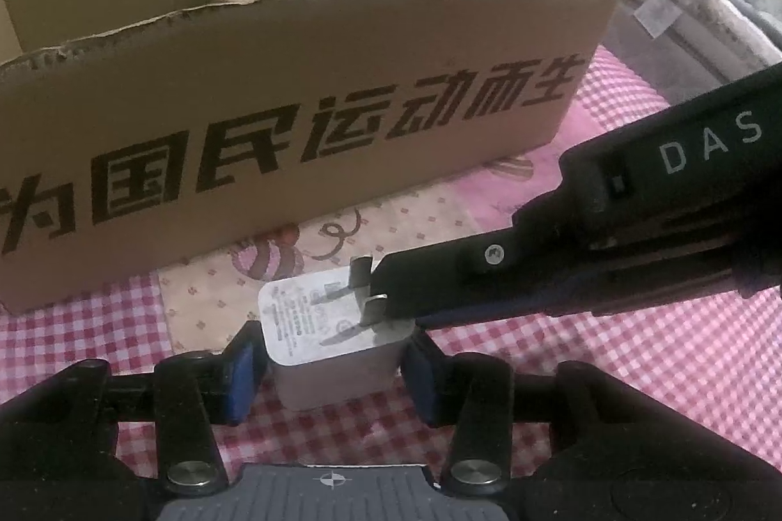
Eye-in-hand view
[request] would the white charger be more than 1 centimeter across
[reply] Yes.
[request] How far into the scene is the white charger, counting from the camera? Answer in a sentence.
[reply] I'd estimate 11.4 centimeters.
[request] How far into the scene is the cardboard box @ (86, 128), counting from the camera? Answer in a sentence.
[reply] The depth is 12.1 centimeters.
